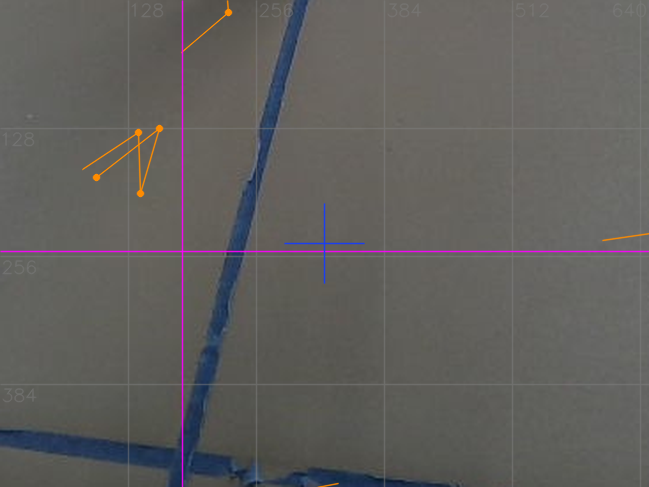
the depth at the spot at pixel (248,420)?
I'd estimate 38.1 cm.

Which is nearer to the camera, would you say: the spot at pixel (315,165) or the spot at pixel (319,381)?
The spot at pixel (319,381) is closest.

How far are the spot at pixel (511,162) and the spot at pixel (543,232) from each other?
They're about 4.7 cm apart.

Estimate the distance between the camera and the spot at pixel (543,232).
Maybe 40.8 cm.

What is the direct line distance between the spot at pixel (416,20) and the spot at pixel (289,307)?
The distance is about 21.0 cm.

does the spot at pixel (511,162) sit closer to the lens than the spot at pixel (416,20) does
yes

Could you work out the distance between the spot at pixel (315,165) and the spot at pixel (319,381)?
Around 13.1 cm.

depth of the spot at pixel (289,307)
About 41.1 cm.

